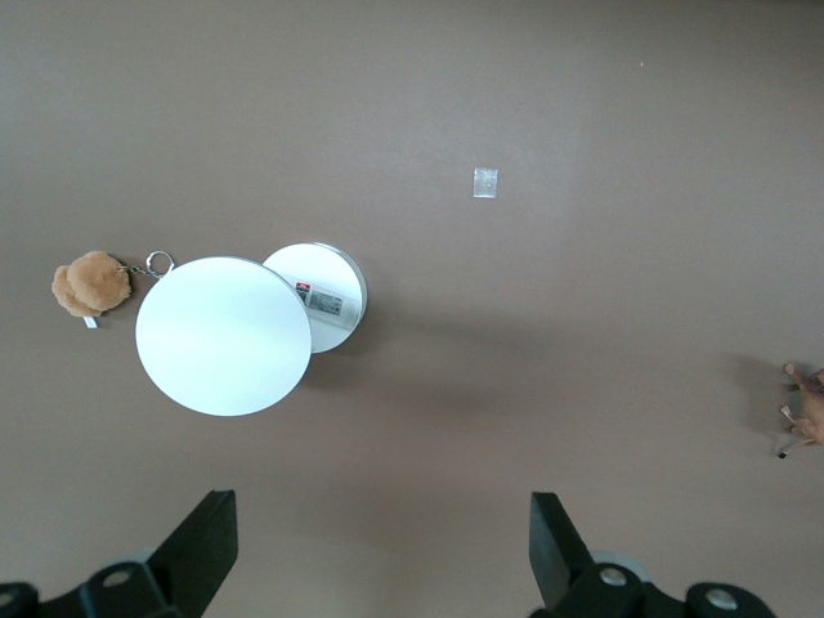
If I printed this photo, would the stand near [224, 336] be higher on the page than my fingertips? yes
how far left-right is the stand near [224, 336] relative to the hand 12.3 centimetres left
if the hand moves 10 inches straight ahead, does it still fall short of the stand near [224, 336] no
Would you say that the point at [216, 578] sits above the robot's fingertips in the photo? no
